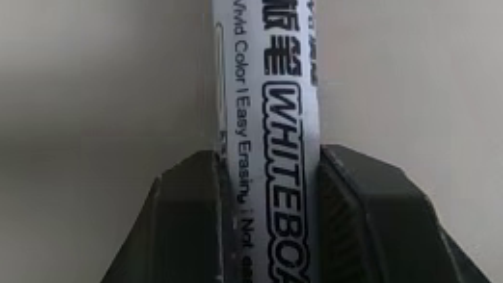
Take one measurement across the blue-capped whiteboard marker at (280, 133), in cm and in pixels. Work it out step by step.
True size ~ 1.2 cm
Endpoints: (218, 137), (318, 131)
Size in pixels = sqrt((318 - 218)**2 + (137 - 131)**2) = 100 px
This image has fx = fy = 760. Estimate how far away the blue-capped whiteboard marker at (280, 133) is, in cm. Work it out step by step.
Distance = focal length * true size / size in pixels = 760 * 1.2 / 100 = 9.1 cm
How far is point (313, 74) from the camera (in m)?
0.096
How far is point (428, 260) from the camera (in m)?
0.069
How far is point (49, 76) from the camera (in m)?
0.106
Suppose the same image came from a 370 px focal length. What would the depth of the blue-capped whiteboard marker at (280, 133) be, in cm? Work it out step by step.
Distance = focal length * true size / size in pixels = 370 * 1.2 / 100 = 4.4 cm
